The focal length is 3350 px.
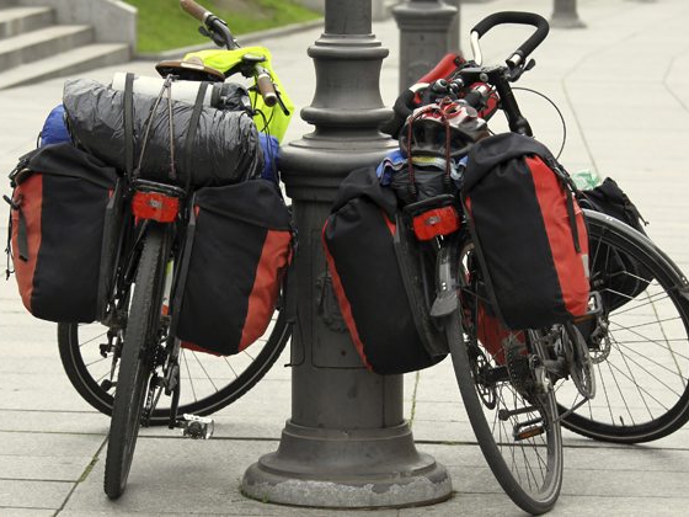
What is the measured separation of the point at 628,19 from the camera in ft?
190

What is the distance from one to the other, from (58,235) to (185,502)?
89cm

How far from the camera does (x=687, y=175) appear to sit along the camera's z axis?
22.7 m

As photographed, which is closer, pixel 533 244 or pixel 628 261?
pixel 533 244

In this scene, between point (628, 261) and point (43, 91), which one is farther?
point (43, 91)

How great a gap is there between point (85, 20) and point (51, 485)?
96.9 ft

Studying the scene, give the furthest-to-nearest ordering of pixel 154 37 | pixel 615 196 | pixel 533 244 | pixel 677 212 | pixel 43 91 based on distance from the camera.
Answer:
pixel 154 37, pixel 43 91, pixel 677 212, pixel 615 196, pixel 533 244

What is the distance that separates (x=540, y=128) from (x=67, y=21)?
13287 mm

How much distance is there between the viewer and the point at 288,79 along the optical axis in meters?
35.6

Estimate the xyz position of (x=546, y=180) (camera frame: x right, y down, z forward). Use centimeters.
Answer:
(54, -21, 901)

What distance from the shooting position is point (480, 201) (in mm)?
8999

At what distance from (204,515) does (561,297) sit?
4.14ft

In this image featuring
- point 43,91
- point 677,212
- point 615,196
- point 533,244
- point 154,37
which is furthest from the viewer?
point 154,37

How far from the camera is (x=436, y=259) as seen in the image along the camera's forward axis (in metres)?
9.42

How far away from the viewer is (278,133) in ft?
35.1

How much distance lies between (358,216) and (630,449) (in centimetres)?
211

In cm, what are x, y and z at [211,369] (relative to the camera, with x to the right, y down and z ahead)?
(-51, 42, 1269)

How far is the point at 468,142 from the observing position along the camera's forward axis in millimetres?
9406

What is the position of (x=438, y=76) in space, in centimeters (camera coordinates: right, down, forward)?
(30, -57, 1055)

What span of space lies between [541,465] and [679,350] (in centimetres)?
288

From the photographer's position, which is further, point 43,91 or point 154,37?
point 154,37

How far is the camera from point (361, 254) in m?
9.20

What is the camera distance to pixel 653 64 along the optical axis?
1549 inches
